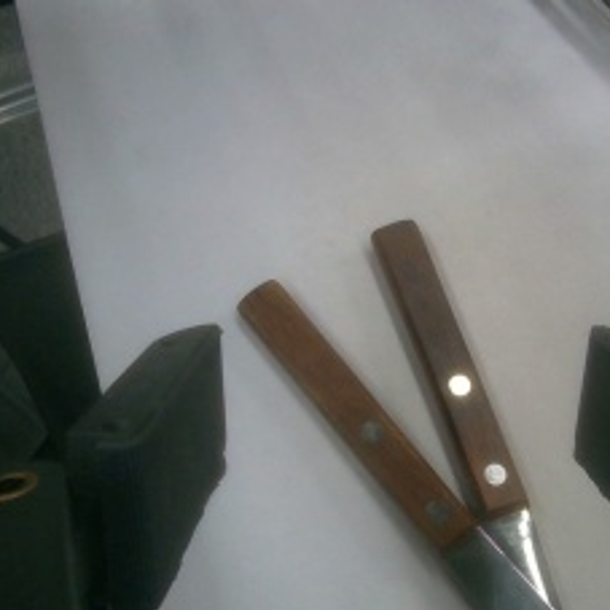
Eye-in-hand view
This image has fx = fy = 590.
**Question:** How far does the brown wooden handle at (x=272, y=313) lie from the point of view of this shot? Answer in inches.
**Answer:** Depth: 7.2 inches.

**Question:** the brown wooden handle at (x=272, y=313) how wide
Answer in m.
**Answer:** I'd estimate 0.015 meters.

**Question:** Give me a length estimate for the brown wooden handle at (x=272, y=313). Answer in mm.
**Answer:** It's about 95 millimeters long.

